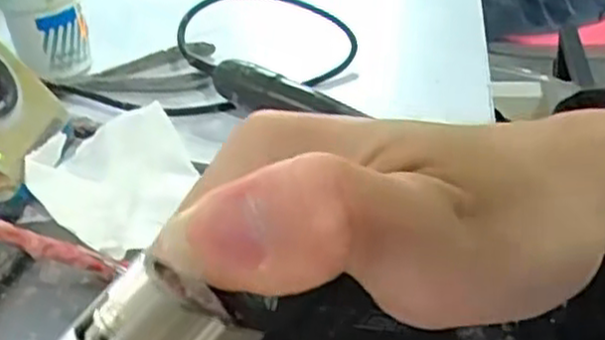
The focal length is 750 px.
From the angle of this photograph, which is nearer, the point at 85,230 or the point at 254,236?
the point at 254,236

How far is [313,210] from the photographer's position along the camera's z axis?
127 mm

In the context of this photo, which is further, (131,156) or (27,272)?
(131,156)

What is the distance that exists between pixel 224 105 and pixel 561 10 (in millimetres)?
938

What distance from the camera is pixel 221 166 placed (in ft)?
0.53

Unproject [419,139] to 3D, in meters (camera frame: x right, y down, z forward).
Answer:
(0.025, -0.006, 0.157)

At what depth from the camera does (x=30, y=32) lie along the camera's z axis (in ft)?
1.70

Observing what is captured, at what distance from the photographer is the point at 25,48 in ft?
1.74

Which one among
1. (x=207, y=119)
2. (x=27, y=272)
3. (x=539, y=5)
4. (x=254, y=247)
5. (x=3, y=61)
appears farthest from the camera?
(x=539, y=5)

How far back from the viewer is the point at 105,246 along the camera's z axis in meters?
0.37

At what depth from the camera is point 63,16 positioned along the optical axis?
519mm

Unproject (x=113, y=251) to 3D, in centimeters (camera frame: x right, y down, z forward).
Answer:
(-9.0, 3.9, 36.3)

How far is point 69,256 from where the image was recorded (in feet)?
1.17

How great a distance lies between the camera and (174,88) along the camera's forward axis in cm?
51.7

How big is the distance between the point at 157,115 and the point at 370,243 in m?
0.33

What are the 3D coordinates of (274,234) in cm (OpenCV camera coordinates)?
(-0.5, 1.1, 12.9)

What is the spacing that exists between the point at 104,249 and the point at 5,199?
0.232 ft

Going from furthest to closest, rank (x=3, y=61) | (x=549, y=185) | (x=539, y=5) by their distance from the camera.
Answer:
1. (x=539, y=5)
2. (x=3, y=61)
3. (x=549, y=185)

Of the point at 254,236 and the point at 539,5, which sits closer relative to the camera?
the point at 254,236

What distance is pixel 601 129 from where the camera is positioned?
0.20 meters

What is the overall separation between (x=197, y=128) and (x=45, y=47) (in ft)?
0.46

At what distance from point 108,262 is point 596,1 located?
3.509ft

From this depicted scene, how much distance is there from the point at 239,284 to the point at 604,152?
106 mm
